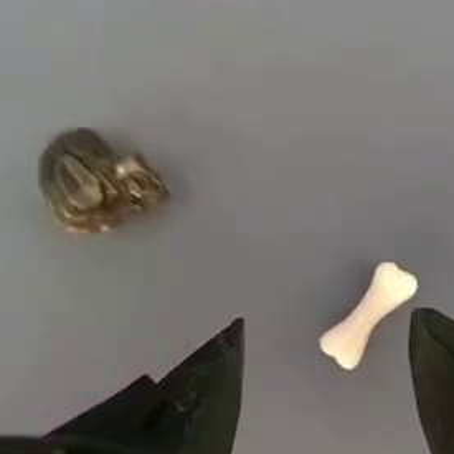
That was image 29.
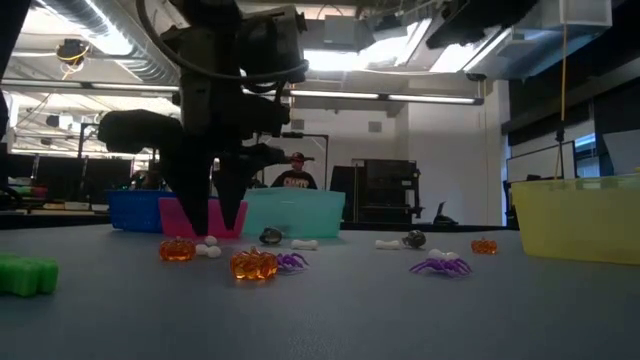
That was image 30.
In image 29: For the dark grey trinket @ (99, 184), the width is 0.021 m.
